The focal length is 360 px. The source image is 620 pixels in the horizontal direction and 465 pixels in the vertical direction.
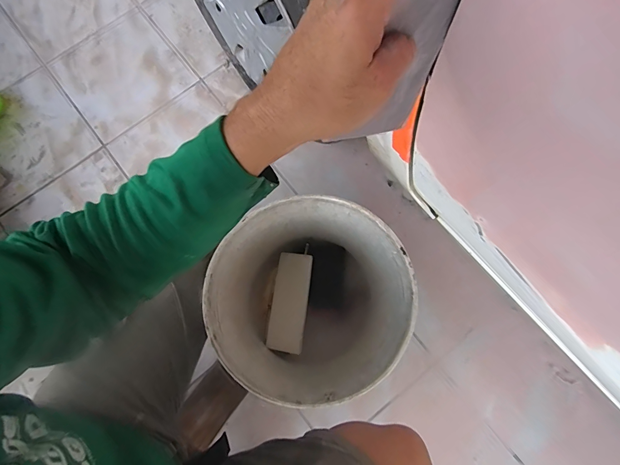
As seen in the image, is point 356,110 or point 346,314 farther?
point 346,314

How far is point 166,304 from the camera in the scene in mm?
545

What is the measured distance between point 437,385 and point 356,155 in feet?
1.885

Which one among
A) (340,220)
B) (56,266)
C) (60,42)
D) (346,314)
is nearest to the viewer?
(56,266)

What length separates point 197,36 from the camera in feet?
3.322

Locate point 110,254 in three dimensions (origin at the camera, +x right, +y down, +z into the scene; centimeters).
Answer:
(-15.3, 1.7, 27.6)

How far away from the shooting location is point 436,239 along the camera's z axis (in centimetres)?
86.3

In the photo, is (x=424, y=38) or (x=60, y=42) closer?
(x=424, y=38)

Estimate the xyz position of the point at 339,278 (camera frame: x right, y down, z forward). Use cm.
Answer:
(6.2, 9.7, 76.8)

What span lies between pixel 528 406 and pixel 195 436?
0.734m

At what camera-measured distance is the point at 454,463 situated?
2.568ft

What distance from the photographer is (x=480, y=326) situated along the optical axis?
0.825m

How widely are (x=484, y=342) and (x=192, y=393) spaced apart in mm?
666

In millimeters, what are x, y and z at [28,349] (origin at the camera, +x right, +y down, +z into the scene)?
(-193, 80, 247)

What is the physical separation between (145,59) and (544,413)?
1291 mm

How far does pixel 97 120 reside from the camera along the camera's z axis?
36.84 inches

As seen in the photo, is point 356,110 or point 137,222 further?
point 137,222

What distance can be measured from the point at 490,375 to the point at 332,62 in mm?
830

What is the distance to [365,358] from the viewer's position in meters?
0.608

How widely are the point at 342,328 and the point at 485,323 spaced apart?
1.157ft

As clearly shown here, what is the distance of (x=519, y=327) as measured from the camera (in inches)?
32.37

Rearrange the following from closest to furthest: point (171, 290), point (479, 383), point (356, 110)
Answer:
point (356, 110) → point (171, 290) → point (479, 383)

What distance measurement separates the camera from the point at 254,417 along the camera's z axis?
78.0 cm
